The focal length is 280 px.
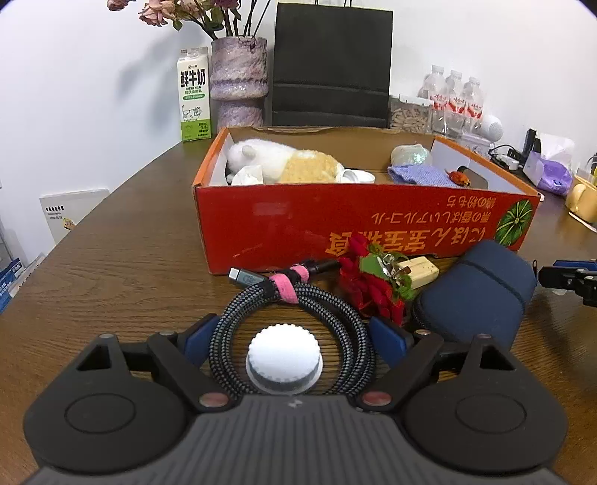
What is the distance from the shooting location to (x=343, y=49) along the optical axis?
477 mm

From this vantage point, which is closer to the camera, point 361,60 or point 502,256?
point 502,256

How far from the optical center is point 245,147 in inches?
10.22

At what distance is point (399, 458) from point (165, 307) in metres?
0.178

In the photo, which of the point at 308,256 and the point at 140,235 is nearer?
the point at 308,256

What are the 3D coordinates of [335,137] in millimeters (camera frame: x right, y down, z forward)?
(55, -161, 374)

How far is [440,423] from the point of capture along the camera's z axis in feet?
0.150

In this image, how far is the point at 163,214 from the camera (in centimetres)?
29.0

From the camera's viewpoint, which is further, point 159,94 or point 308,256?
point 159,94

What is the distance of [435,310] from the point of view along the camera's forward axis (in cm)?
14.7

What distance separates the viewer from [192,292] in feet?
0.629

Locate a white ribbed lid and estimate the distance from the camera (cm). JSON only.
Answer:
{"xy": [284, 358], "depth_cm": 13.3}

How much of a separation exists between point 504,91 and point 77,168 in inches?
56.09

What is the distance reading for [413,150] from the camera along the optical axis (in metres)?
0.339

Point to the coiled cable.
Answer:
(351, 325)

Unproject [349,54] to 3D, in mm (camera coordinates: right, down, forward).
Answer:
(112, -418, 482)

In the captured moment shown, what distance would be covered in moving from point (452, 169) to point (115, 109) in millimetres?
878

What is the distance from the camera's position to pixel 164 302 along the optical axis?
182mm

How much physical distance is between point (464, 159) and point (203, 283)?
1.205 feet
